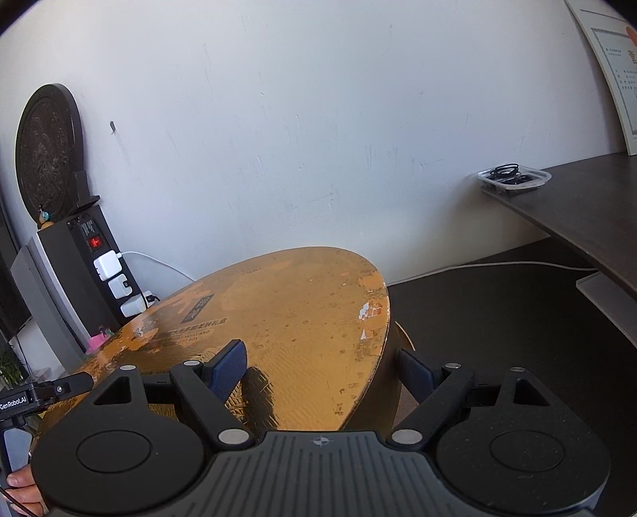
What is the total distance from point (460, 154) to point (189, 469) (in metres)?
0.48

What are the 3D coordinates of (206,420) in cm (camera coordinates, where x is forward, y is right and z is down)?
(6.2, -2.8, 3.4)

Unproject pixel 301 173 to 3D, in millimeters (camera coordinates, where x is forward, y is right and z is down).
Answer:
(450, -33, -167)

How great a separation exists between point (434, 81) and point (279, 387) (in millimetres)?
455

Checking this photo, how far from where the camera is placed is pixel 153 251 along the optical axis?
55.5cm

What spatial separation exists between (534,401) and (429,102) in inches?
17.21

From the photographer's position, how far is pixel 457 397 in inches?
2.79

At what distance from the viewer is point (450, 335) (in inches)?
13.37

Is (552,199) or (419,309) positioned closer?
(552,199)

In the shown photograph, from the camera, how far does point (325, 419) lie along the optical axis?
93mm

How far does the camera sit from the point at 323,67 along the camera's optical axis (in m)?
0.36

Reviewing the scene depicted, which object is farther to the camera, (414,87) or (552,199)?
(414,87)

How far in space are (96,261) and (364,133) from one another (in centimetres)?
53.6

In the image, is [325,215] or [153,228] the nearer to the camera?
[325,215]

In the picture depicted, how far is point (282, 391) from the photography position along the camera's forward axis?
111 mm

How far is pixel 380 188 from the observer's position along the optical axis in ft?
1.45

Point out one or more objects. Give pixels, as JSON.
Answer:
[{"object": "red emblem", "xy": [633, 35]}, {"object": "dark wooden desk", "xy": [589, 207]}]

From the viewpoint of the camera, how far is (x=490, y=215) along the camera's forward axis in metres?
0.43
